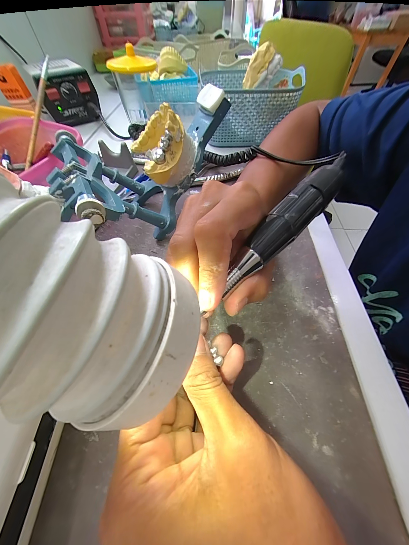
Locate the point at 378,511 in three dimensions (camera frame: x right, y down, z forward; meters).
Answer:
(0.097, 0.133, 0.111)

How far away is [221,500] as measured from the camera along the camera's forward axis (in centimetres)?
7.1

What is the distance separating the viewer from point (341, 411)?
13.8 cm

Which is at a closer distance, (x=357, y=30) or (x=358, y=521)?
(x=358, y=521)

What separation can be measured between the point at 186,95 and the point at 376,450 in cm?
58.2

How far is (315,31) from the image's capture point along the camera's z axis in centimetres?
67.7

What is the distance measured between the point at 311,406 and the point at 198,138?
0.816ft

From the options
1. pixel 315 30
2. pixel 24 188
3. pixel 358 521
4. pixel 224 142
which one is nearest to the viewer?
pixel 358 521

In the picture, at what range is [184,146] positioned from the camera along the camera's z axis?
18.7 centimetres

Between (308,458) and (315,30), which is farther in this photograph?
(315,30)

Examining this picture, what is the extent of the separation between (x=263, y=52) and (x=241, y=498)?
0.45m

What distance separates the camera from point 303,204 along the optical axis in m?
0.14

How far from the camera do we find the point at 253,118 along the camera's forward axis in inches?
12.92

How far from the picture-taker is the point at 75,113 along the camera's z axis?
420 millimetres

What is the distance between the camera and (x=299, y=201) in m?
0.14

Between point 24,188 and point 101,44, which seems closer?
point 24,188

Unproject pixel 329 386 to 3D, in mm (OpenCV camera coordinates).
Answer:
(92, 84, 147)

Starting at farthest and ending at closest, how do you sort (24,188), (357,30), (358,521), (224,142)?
(357,30), (224,142), (24,188), (358,521)

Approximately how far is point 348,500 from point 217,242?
0.16 m

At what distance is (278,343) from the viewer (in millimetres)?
165

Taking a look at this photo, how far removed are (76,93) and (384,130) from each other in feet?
1.72

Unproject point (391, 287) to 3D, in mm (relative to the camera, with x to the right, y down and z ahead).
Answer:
(218, 18, 232)

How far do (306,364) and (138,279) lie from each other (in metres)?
0.15
